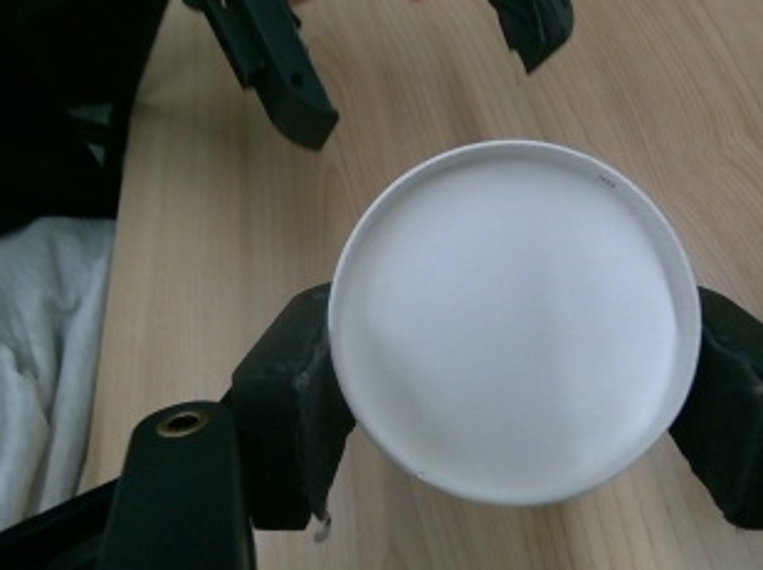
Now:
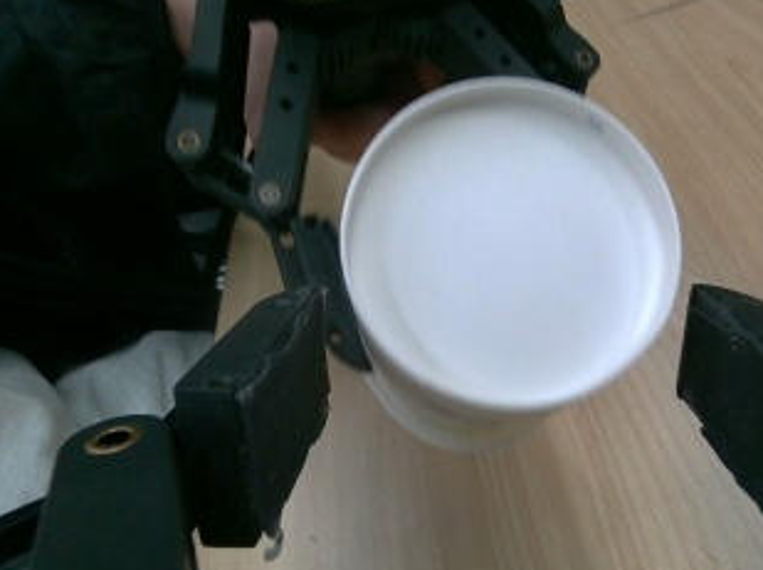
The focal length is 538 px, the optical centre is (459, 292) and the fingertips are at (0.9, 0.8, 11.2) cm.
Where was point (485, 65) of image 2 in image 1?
out of view
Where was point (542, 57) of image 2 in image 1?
out of view
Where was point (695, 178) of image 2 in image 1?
[614, 62]
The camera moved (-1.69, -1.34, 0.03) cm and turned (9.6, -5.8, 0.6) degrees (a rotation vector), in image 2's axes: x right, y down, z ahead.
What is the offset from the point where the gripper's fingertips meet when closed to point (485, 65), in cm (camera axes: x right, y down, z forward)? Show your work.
Same point in image 1: out of view, so can't triangulate
Depth ≈ 15.0 cm
Right of the camera = (x - centre x) · depth / focal length = (485 - 459) · 15.0 / 538 = 0.7 cm
Down from the camera = (y - centre y) · depth / focal length = (65 - 292) · 15.0 / 538 = -6.3 cm
Offset = (right, down, depth) - fingertips = (0.7, -6.3, 15.0) - (0.9, 0.8, 11.2) = (-0.2, -7.1, 3.8) cm
Between the fingers? no
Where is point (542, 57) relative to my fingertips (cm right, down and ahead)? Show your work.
Same point in image 1: out of view, so can't triangulate
Depth ≈ 16.0 cm
Right of the camera = (x - centre x) · depth / focal length = (542 - 459) · 16.0 / 538 = 2.5 cm
Down from the camera = (y - centre y) · depth / focal length = (57 - 292) · 16.0 / 538 = -7.0 cm
Offset = (right, down, depth) - fingertips = (2.5, -7.0, 16.0) - (0.9, 0.8, 11.2) = (1.6, -7.8, 4.8) cm
Between the fingers? no
